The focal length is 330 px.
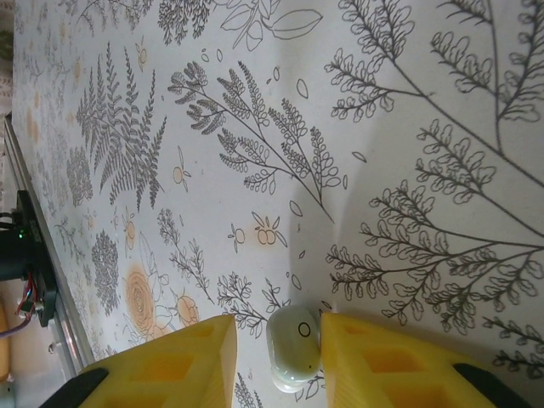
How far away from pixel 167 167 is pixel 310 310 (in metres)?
0.102

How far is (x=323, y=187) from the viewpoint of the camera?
98 millimetres

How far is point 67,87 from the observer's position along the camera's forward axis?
0.290 metres

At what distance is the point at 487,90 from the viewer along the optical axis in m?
0.067

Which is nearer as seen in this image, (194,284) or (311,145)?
(311,145)

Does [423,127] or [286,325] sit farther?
[286,325]

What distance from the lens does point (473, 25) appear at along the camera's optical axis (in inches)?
2.68

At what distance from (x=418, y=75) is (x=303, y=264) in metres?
0.061

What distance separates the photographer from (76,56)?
0.874ft

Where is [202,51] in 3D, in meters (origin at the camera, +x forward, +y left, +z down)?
(0.138, 0.030, -0.064)

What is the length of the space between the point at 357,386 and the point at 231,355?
1.52 inches

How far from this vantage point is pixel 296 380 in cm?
9.5

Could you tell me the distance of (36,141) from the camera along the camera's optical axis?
0.396 metres

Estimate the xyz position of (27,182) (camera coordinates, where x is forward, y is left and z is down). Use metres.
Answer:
(0.451, 0.339, -0.029)

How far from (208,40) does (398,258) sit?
0.112 metres

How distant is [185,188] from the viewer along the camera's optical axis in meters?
0.153

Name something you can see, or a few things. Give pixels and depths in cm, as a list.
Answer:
- pale bud (295, 348): 9.5 cm
- table (382, 127): 8.4 cm

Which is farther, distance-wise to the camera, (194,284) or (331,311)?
(194,284)
